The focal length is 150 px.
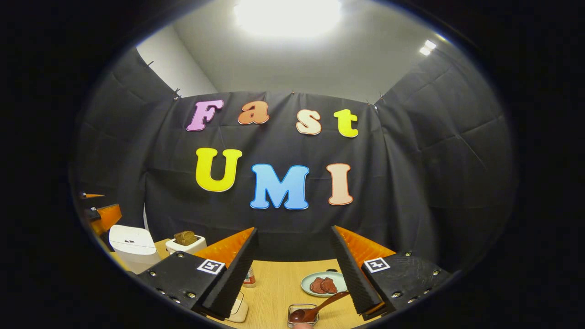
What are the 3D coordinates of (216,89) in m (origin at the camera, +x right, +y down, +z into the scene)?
(-1.496, -1.707, 2.219)

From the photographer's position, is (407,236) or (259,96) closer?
(407,236)

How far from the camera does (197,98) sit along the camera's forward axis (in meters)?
0.98

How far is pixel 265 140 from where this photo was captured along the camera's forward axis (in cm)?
94.7

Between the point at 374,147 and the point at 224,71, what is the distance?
101.45 inches

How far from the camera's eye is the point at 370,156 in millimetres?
957

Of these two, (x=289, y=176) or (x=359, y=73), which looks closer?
(x=289, y=176)

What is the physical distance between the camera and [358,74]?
164.1 centimetres

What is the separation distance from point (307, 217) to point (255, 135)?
682 millimetres

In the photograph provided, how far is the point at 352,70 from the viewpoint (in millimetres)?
1591

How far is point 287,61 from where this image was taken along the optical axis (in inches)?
64.75

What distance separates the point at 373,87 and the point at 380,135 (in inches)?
61.93

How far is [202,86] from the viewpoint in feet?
5.90

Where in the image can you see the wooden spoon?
(316, 310)

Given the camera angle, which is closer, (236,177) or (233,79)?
(236,177)

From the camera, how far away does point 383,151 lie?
3.104 ft

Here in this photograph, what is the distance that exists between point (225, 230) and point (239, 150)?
0.59 m

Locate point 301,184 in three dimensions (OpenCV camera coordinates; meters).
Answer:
(0.051, 0.120, 0.876)
